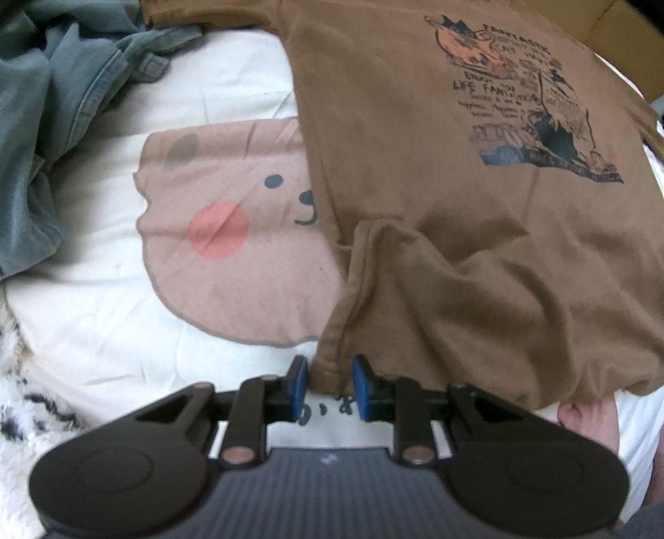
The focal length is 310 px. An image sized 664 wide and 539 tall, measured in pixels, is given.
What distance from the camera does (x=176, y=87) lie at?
14.6 centimetres

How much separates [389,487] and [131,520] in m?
0.048

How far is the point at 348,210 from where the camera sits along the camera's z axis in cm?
15.1

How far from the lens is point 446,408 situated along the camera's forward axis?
8.9 cm

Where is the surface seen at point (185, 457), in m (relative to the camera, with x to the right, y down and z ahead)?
(-0.032, 0.035, 0.055)

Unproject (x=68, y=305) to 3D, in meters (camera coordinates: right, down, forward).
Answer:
(-0.153, 0.006, 0.131)

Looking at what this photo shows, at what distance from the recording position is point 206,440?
7.2cm

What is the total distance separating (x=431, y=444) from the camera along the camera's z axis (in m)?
0.064

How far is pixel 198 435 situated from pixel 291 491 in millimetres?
35

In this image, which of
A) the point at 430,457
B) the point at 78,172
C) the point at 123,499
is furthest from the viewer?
the point at 78,172

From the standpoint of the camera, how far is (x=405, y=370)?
0.141m

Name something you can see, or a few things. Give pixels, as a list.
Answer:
- grey-green garment [54, 104]
- brown T-shirt [457, 207]

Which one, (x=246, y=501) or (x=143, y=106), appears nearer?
(x=246, y=501)

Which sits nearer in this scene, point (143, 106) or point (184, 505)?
point (184, 505)

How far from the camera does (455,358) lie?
135 mm

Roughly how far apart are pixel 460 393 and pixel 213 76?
8.35 inches

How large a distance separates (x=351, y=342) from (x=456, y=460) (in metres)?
0.090

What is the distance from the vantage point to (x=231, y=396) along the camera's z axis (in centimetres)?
9.1
